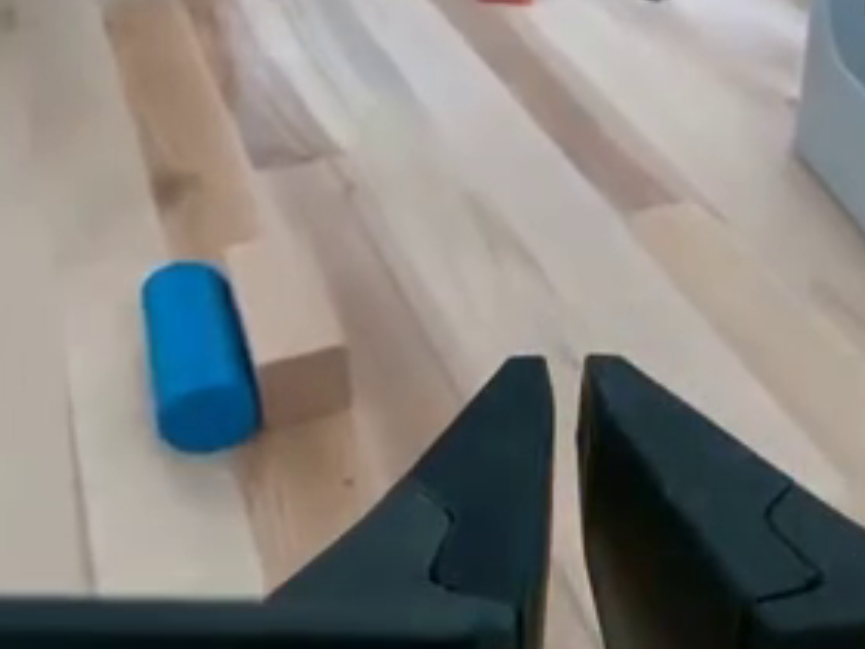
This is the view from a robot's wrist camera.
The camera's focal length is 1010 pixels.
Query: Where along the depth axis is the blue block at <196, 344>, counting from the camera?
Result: 31 cm, roughly.
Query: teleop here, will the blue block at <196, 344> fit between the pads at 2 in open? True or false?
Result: True
